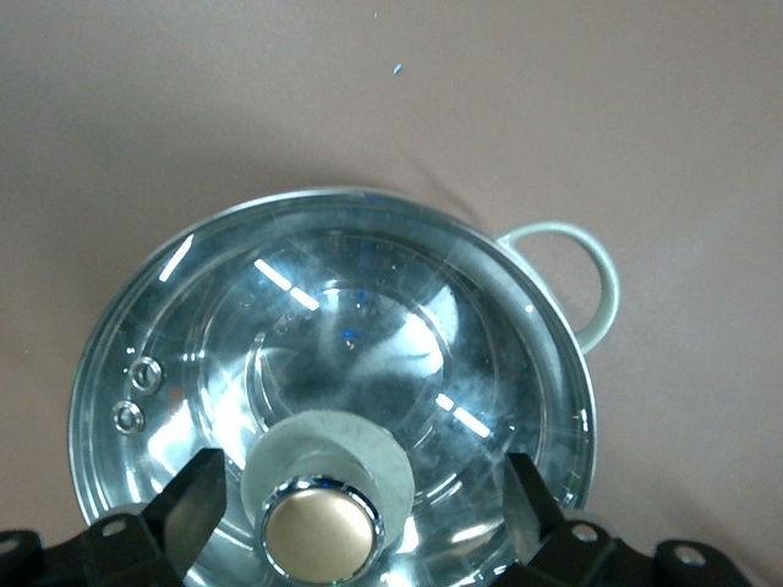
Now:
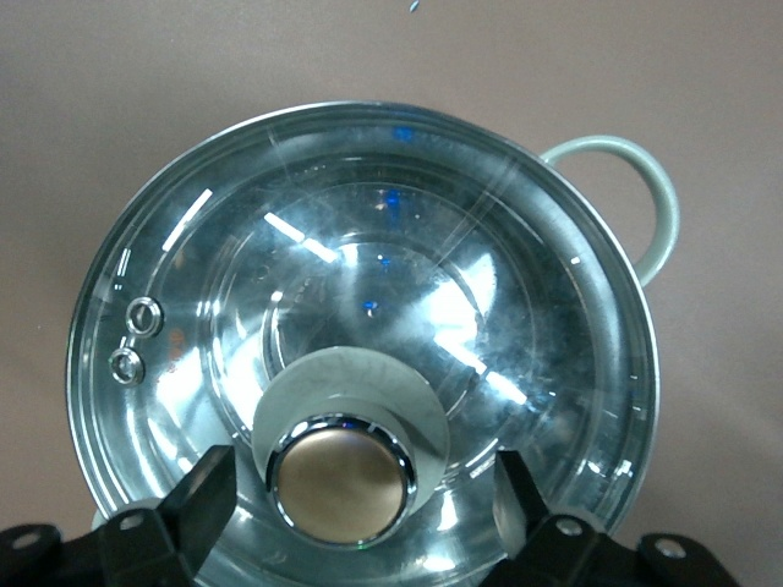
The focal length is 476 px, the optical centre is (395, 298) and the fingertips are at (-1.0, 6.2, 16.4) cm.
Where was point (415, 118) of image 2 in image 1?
[393, 206]
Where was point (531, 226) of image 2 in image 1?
[493, 296]
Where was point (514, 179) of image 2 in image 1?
[478, 258]
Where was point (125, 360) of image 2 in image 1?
[126, 412]
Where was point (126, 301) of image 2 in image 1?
[127, 357]
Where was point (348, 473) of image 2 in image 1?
[326, 526]
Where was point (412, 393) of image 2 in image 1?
[383, 450]
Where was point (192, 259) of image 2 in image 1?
[186, 311]
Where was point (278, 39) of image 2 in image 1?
[268, 92]
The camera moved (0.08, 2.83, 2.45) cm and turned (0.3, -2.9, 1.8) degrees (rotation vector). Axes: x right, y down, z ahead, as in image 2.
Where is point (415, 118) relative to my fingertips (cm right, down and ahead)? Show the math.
Match in image 1: (393, 206)
Lens distortion: small
With the camera's turn undone = (393, 206) rotated by (-0.3, 2.9, -1.8) degrees = (414, 208)
Parallax in y = 208 - 118 = 90 px
Pixels from centre = 208 - 298 = -90 px
Depth = (focal length * move down - pixels from centre * move ahead) / parallax = (476 * 2.83 - (-90) * 2.45) / 90 = (1347.08 - (-220.5)) / 90 = 1567.58 / 90 = 17.4 cm
Right of the camera = (x - centre x) * depth / focal length = (415 - 395) * 17.4 / 476 = 0.7 cm
Down from the camera = (y - centre y) * depth / focal length = (118 - 298) * 17.4 / 476 = -6.6 cm
Offset = (right, down, depth) - fingertips = (0.7, -6.6, 17.4) - (-1.0, 6.2, 16.4) = (1.7, -12.8, 1.0) cm
Between the fingers? no
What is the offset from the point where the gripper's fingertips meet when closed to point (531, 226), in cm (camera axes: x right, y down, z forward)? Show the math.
Match in image 1: (493, 296)
Lens distortion: small
With the camera's turn undone = (493, 296) rotated by (-0.3, 2.9, -1.8) degrees = (518, 295)
Parallax in y = 295 - 226 = 69 px
Pixels from centre = 295 - 298 = -3 px
Depth = (focal length * move down - pixels from centre * move ahead) / parallax = (476 * 2.83 - (-3) * 2.45) / 69 = (1347.08 - (-7.35)) / 69 = 1354.43 / 69 = 19.6 cm
Right of the camera = (x - centre x) * depth / focal length = (531 - 395) * 19.6 / 476 = 5.6 cm
Down from the camera = (y - centre y) * depth / focal length = (226 - 298) * 19.6 / 476 = -3.0 cm
Offset = (right, down, depth) - fingertips = (5.6, -3.0, 19.6) - (-1.0, 6.2, 16.4) = (6.6, -9.2, 3.2) cm
Between the fingers? no
